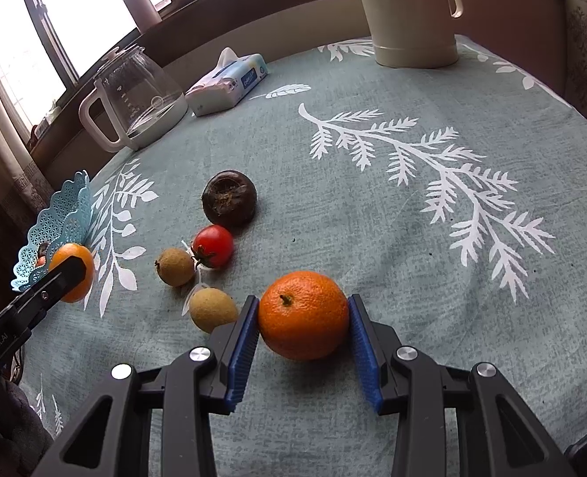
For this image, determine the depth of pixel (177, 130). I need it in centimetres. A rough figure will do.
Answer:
Roughly 39 centimetres.
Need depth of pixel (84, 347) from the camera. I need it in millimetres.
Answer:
Roughly 174 millimetres.
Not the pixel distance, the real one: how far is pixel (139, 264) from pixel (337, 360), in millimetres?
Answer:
Roughly 191 millimetres.
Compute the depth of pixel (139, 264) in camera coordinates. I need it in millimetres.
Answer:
Roughly 216 millimetres.
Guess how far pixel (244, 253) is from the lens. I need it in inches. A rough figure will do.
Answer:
Roughly 7 inches.
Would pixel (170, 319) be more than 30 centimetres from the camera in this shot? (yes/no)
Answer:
No.
